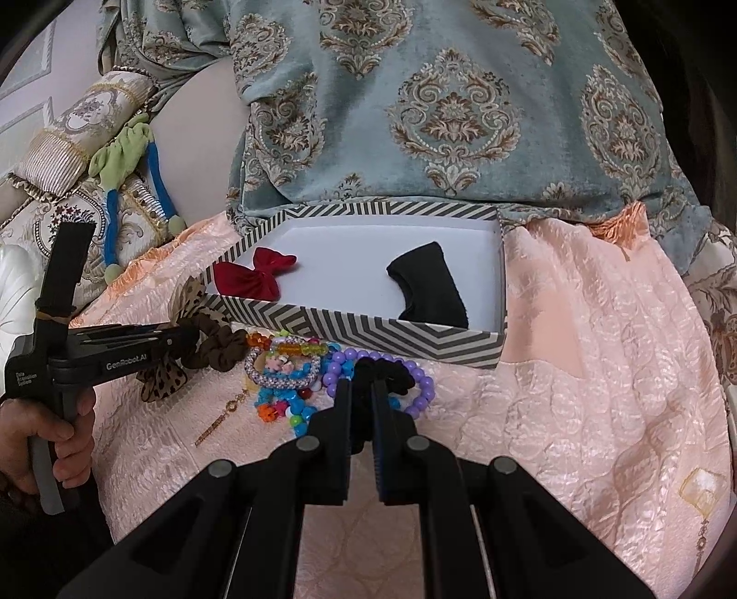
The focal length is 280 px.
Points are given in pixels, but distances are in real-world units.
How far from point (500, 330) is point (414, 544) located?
14.6cm

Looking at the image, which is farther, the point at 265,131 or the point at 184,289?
the point at 265,131

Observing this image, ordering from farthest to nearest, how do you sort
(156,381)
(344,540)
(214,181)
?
(214,181) → (156,381) → (344,540)

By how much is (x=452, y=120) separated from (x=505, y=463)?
0.452m

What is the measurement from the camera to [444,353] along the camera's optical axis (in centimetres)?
18.6

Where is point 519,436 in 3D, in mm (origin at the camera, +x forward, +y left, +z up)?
(135, -96, -72)

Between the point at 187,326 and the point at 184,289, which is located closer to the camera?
the point at 187,326

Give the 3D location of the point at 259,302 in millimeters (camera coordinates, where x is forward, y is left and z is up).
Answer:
(233, 84, 11)

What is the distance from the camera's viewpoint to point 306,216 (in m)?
0.428

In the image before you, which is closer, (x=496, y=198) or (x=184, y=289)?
(x=184, y=289)

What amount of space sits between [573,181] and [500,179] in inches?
4.66

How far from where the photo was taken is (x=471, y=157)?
35.3 centimetres

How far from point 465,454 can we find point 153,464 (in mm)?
218

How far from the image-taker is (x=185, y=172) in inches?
25.95

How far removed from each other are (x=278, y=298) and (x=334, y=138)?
0.328 m

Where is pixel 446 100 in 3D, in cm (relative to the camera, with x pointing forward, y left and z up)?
(33.1, -14.1, 33.4)

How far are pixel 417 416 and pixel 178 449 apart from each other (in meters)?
0.173

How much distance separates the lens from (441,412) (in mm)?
163

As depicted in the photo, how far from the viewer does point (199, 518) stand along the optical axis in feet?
0.141

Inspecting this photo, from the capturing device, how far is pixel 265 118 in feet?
1.395

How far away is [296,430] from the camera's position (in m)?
0.163

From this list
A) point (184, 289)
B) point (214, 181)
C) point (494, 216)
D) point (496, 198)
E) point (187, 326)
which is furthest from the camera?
point (214, 181)

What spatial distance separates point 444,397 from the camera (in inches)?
6.78
